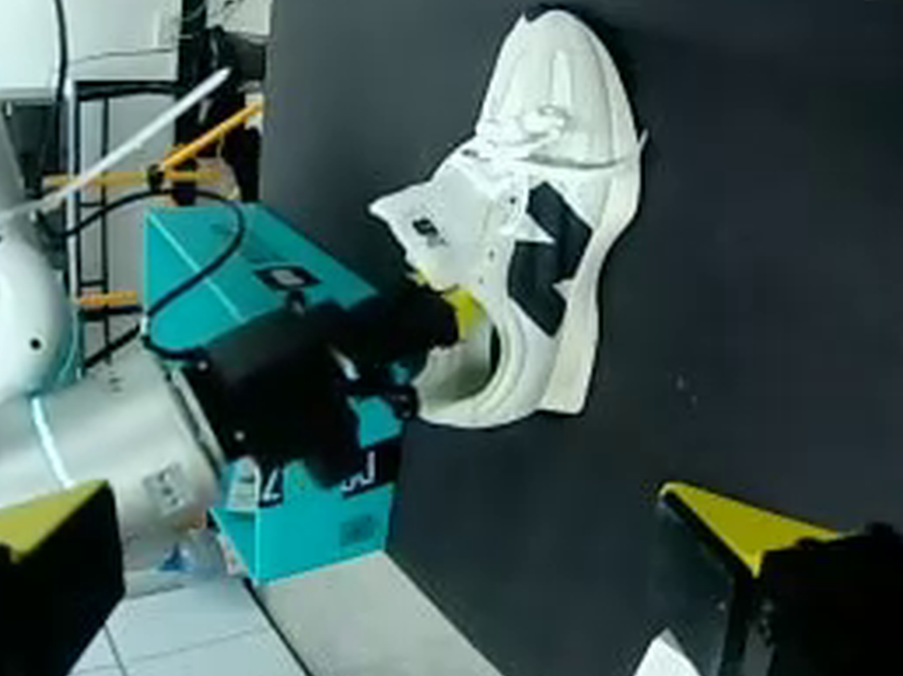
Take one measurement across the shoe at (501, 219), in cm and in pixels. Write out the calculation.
Physical size ~ 28.1 cm
Endpoints: (446, 422), (558, 13)
Size in the image = sqrt((558 - 446)**2 + (422 - 13)**2) = 424 px
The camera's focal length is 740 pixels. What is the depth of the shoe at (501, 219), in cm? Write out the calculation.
Depth = focal length * physical size / size in the image = 740 * 28.1 / 424 = 49.0 cm
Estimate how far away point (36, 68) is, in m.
2.960
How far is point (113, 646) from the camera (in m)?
2.814
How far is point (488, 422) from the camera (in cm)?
49.1
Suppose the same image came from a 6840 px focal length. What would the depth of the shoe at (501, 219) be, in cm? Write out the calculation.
Depth = focal length * physical size / size in the image = 6840 * 28.1 / 424 = 453.3 cm
